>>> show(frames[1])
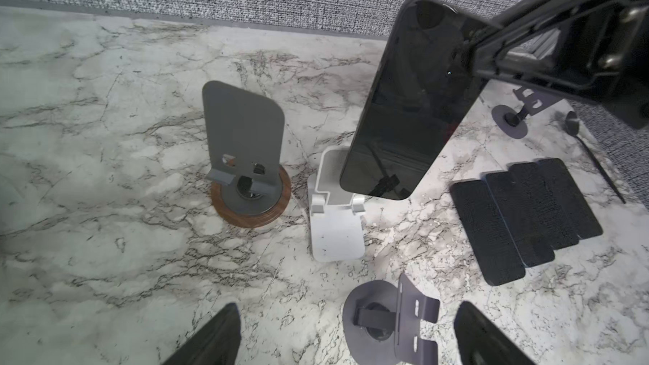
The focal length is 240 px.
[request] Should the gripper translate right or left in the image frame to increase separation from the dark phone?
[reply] left
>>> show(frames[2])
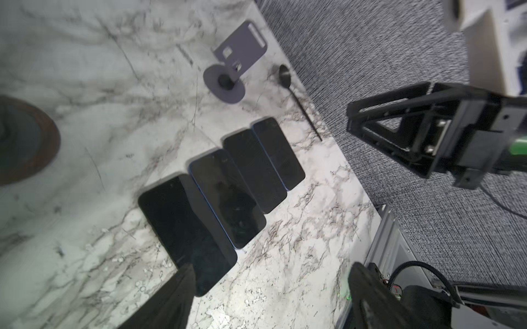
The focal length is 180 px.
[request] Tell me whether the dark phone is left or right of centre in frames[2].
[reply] left
